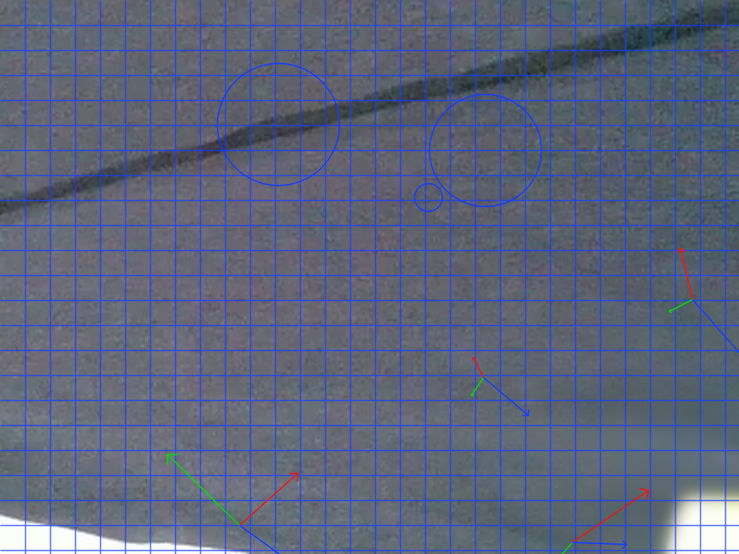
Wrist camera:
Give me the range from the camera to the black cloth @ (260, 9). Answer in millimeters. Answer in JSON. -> {"answer_mm": 208}
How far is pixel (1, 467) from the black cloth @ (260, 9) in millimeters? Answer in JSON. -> {"answer_mm": 196}
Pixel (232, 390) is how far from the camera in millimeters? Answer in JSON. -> {"answer_mm": 249}
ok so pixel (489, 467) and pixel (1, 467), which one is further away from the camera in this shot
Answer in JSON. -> {"answer": "pixel (1, 467)"}
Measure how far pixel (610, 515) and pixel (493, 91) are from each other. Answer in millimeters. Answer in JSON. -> {"answer_mm": 103}
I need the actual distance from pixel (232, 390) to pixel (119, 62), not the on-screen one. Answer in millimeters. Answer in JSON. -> {"answer_mm": 98}
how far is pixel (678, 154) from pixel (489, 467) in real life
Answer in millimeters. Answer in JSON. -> {"answer_mm": 88}
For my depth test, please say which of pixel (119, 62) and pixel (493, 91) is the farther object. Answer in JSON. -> {"answer": "pixel (119, 62)"}
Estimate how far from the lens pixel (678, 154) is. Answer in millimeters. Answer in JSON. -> {"answer_mm": 184}
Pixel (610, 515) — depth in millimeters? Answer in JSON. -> {"answer_mm": 216}
